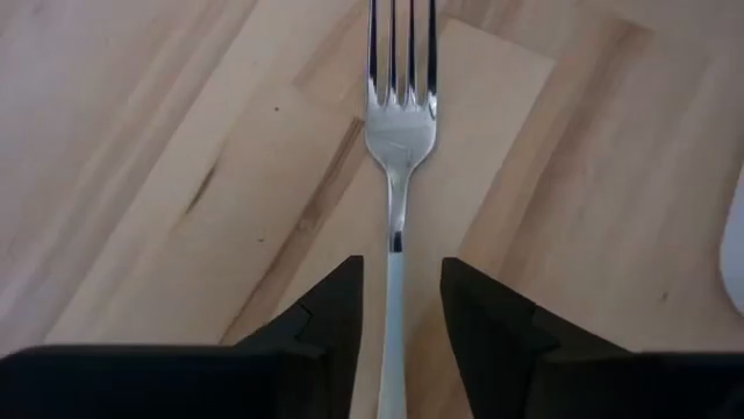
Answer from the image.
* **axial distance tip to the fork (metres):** 0.040
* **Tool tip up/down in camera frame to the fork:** up
